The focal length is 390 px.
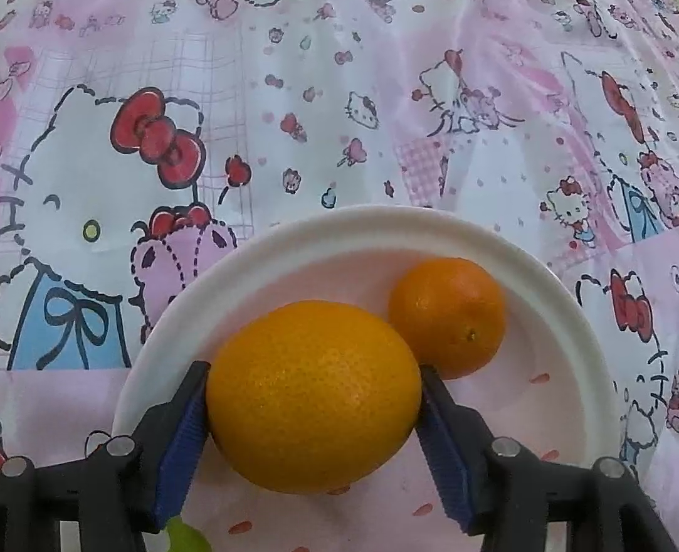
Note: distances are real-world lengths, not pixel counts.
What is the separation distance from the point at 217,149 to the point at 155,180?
3.0 cm

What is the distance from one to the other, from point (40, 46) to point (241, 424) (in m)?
0.218

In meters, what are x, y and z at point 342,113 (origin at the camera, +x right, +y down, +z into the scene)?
(0.002, -0.071, 0.160)

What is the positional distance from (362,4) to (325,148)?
11.4 cm

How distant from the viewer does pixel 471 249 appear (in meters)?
0.145

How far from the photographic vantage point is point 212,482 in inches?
4.71

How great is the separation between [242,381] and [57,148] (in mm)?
139

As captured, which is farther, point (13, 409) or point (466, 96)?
point (466, 96)

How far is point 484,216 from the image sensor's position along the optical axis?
0.565ft

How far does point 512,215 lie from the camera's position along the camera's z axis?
175mm

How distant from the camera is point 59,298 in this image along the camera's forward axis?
0.119 metres

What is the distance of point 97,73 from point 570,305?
0.806 feet

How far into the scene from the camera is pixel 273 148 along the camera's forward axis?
15.9 cm

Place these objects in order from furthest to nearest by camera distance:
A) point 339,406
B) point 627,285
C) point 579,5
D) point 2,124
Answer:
point 579,5 > point 627,285 > point 2,124 > point 339,406

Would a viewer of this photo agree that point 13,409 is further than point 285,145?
No

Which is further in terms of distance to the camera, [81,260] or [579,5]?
[579,5]

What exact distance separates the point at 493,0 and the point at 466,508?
310 millimetres

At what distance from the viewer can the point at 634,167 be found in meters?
0.201

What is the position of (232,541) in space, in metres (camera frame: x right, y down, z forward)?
(-0.038, 0.099, 0.115)

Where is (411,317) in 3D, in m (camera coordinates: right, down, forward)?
(0.024, 0.014, 0.127)

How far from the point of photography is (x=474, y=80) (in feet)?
0.642

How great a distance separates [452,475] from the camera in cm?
7.5

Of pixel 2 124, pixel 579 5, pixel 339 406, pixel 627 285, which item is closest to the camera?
pixel 339 406
